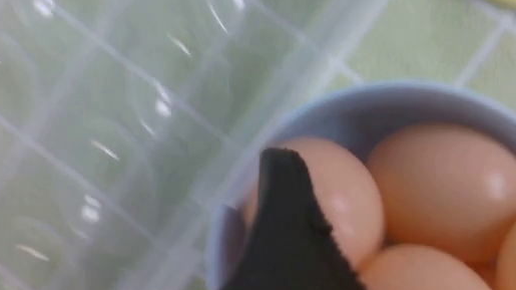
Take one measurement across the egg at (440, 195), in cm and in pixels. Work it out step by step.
True span ~ 3.6 cm
Edge pixels: (426, 244), (460, 127)
Apparent span = sqrt((460 - 426)**2 + (244 - 127)**2) = 122 px
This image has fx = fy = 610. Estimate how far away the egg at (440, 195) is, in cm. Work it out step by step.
Depth = focal length * true span / apparent span = 610 * 3.6 / 122 = 18.0 cm
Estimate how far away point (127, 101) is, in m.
0.239
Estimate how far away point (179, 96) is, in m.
0.238
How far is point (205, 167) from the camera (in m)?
0.237
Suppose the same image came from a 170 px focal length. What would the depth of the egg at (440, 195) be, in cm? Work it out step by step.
Depth = focal length * true span / apparent span = 170 * 3.6 / 122 = 5.0 cm
